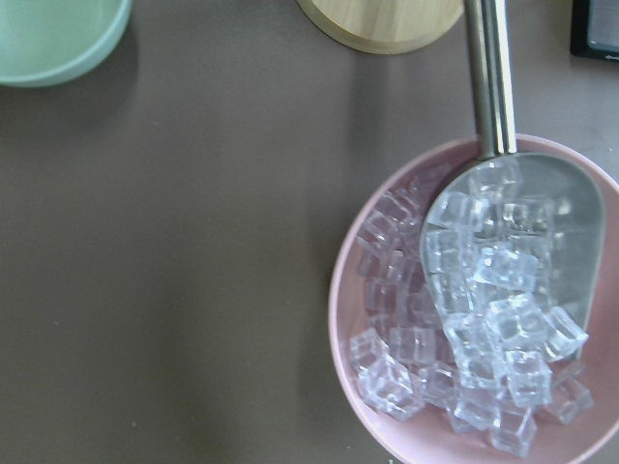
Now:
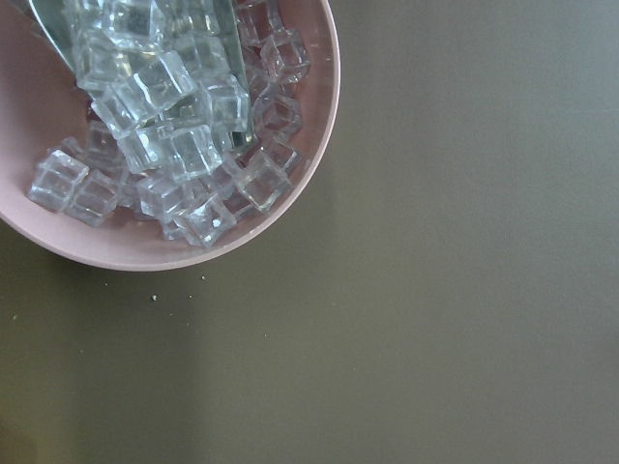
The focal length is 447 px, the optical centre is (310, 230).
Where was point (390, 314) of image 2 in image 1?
out of view
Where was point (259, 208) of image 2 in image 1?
[562, 420]
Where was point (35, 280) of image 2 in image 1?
[286, 442]
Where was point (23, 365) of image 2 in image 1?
out of view
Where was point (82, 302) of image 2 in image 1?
out of view
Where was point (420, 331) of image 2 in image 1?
out of view
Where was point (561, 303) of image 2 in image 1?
out of view
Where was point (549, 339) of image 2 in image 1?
out of view
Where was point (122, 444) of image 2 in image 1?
out of view
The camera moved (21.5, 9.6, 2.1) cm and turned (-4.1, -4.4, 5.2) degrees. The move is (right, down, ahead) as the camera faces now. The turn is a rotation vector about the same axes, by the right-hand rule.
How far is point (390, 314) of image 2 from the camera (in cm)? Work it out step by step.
Match in image 1: out of view, so can't triangulate
Depth ~ 33.0 cm
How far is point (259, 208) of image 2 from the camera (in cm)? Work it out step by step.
Match in image 1: (562, 420)
Lens distortion: small
Without the rotation = (562, 420) rotated by (4.1, 4.4, -5.2) degrees = (617, 366)
Parallax in x = 617 - 259 = 358 px
Pixels from centre = 617 - 310 = 307 px
Depth = (focal length * move right - pixels from centre * move ahead) / parallax = (447 * 21.5 - 307 * 2.1) / 358 = (9610.5 - 644.7) / 358 = 8965.8 / 358 = 25.0 cm
